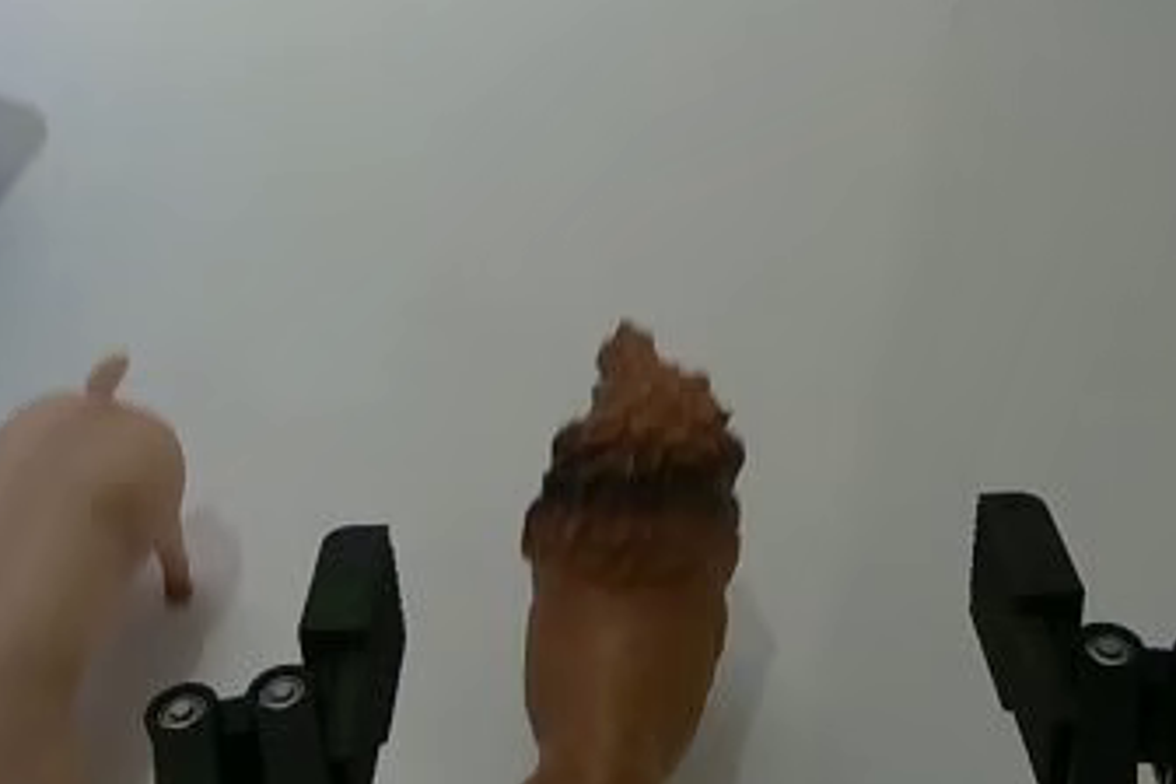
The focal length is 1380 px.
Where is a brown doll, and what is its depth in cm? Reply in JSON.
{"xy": [631, 526], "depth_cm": 19.9}
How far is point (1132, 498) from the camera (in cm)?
28.3
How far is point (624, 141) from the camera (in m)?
0.35
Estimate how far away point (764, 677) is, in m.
0.25
